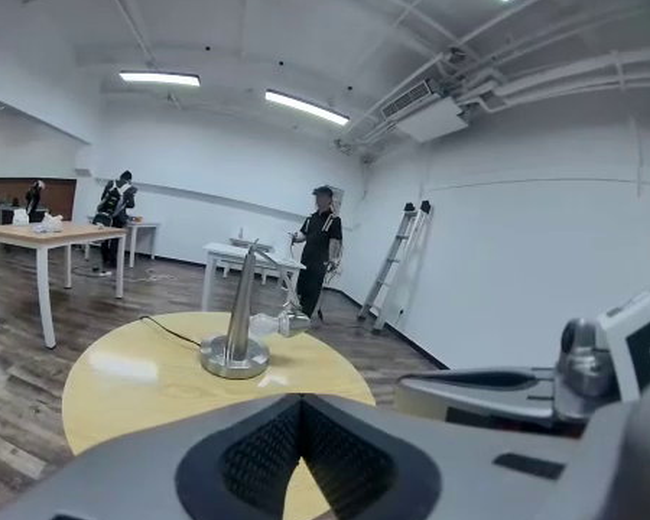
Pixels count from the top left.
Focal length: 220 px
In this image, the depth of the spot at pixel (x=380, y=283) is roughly 3337 mm.
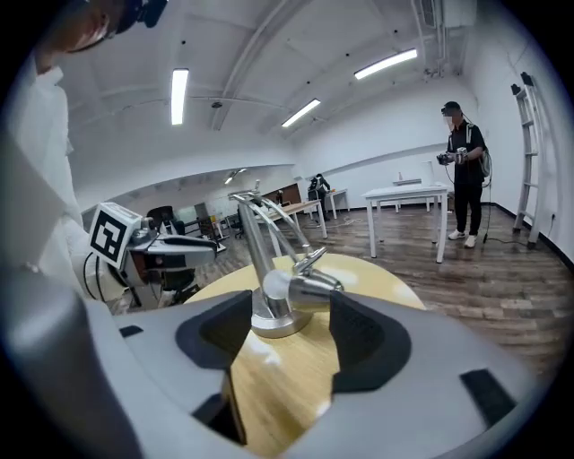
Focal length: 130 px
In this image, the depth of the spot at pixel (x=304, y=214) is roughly 5884 mm.
